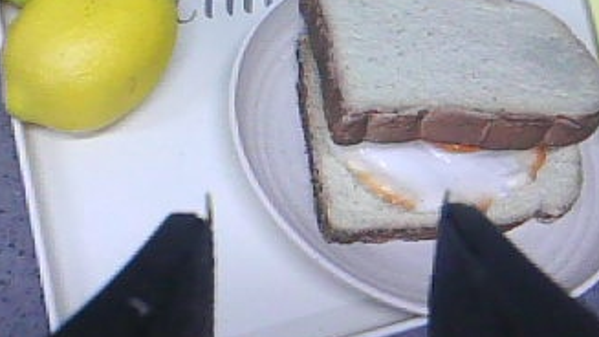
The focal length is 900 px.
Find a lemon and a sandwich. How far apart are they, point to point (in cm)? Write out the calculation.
Lemon: at (88, 46), depth: about 36.7 cm
Sandwich: at (458, 96), depth: about 39.6 cm
Offset in the image plane: about 15.7 cm
Depth offset = 39.6 - 36.7 = 2.9 cm
Straight-line distance = sqrt(offset in the image plane^2 + depth offset^2) = sqrt(15.7^2 + 2.9^2) = 16.0 cm
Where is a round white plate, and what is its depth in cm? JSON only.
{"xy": [572, 248], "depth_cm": 41.8}
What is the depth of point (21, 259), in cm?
36.8
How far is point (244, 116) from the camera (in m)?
0.415
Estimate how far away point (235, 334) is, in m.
0.369
